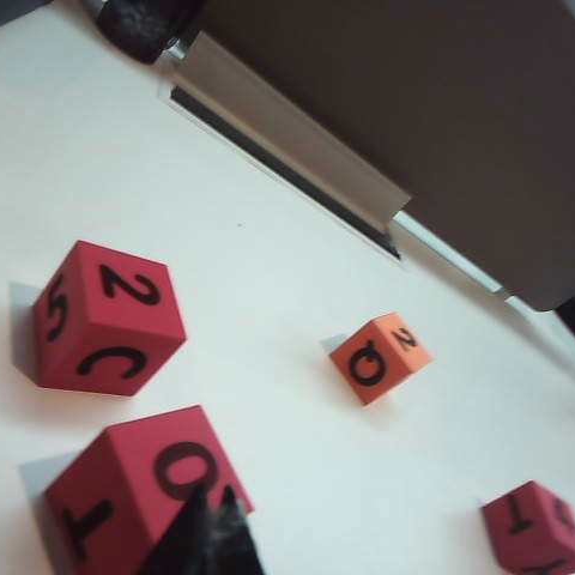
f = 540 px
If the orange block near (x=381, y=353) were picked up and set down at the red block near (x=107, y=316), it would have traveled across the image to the left.
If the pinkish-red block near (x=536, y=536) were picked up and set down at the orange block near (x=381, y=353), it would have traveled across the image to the left.
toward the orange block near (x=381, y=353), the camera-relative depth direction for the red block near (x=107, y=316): farther
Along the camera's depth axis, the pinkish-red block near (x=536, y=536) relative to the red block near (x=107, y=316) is farther.
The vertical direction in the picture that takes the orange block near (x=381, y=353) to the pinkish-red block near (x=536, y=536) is down.
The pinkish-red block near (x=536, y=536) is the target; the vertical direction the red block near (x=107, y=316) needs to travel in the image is down.
